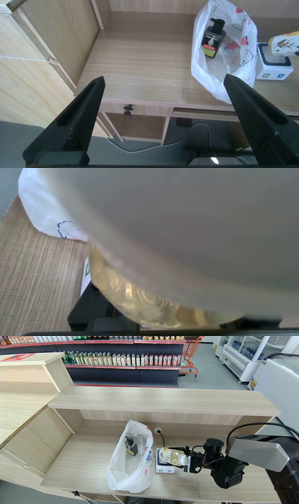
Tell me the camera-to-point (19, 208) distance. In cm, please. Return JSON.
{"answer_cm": 19.0}
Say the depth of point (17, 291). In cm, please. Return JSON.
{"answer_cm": 14.9}
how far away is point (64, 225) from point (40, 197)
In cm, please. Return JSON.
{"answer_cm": 4.0}
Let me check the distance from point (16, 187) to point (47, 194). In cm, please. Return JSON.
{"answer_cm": 6.2}
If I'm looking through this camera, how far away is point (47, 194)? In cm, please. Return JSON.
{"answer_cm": 18.2}
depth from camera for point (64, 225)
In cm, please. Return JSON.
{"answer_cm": 19.9}
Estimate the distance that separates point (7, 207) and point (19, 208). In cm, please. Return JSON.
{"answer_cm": 1.0}
